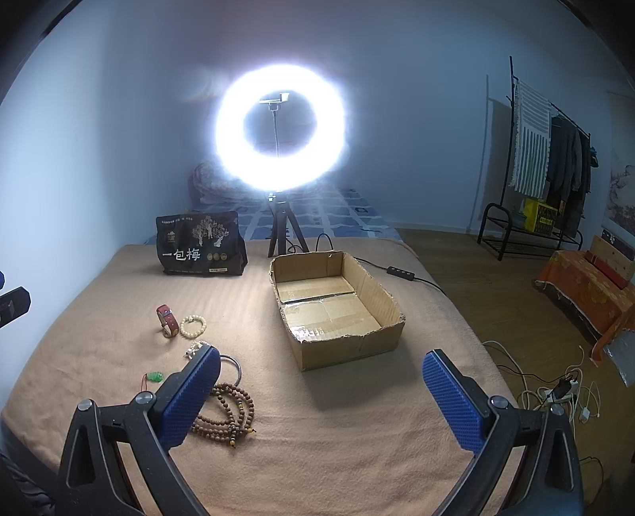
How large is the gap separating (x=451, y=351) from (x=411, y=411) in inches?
5.87

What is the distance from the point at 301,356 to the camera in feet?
1.012

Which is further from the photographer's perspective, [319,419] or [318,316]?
[318,316]

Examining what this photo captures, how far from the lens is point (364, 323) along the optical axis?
0.419m

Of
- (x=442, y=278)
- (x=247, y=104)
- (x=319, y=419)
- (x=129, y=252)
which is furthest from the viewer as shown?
(x=442, y=278)

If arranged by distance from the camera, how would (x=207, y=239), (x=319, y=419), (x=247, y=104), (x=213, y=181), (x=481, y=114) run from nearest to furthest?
(x=319, y=419) < (x=247, y=104) < (x=207, y=239) < (x=213, y=181) < (x=481, y=114)

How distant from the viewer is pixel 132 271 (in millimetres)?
560

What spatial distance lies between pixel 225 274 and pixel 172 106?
97.2 cm

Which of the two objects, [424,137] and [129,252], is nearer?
[129,252]

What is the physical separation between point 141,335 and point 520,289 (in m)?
1.814

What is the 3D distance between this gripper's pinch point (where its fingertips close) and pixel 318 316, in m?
0.313

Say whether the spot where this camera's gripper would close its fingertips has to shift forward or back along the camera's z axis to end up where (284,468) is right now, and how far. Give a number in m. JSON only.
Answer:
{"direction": "forward", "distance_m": 0.080}

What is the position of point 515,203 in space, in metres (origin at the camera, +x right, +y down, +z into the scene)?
(1.931, -0.722, 1.753)

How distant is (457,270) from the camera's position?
136.8 centimetres

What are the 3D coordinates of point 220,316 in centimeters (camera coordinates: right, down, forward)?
(-18.7, 7.7, 43.2)

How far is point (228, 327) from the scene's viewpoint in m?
0.408

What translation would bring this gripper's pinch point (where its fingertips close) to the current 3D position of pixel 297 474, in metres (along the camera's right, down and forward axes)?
(-0.026, 0.183, 0.074)

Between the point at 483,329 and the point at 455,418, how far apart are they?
1101 mm

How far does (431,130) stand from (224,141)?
1.751m

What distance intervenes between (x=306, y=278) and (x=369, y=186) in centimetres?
146.4

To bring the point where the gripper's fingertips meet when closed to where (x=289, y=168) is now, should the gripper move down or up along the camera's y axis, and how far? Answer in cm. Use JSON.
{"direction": "up", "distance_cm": 26.5}

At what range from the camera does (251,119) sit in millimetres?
441

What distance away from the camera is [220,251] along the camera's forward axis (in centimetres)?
54.1

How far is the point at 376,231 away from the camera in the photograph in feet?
2.943

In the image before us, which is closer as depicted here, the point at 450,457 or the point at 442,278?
the point at 450,457

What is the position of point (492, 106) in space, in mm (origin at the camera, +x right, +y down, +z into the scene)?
(1542, -1511, 1352)

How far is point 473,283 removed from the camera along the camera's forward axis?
4.070ft
